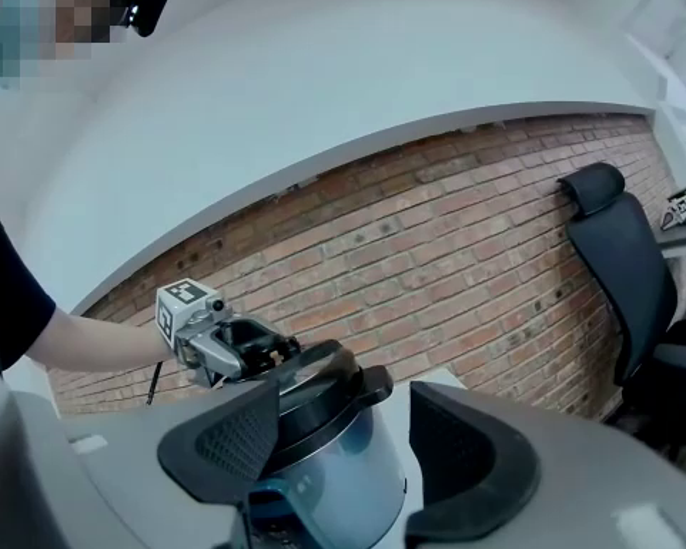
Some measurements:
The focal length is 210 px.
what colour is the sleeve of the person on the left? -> The sleeve is black.
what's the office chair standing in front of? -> the brick wall
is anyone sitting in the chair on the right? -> no, it's empty
Distance of the point at 427,352 from the lens? -> 23.1 inches.
Please report the distance between the lens and the lid at 325,374. -> 8.1 inches.
